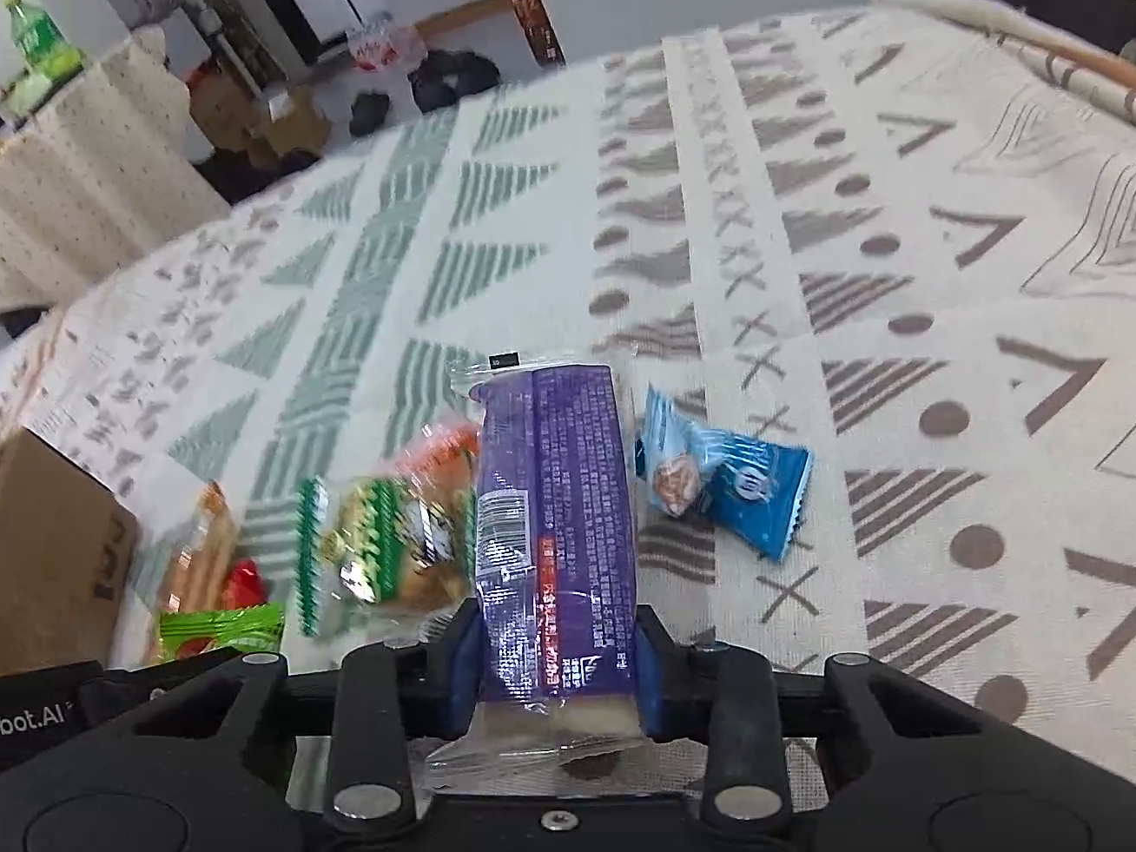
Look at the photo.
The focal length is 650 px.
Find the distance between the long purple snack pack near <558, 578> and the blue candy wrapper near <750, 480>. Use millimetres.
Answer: 79 mm
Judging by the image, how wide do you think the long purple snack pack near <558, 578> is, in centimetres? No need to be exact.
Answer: 3 cm
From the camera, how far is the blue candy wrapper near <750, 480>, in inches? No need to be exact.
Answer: 7 in
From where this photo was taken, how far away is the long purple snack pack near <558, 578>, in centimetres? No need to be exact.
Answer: 13 cm
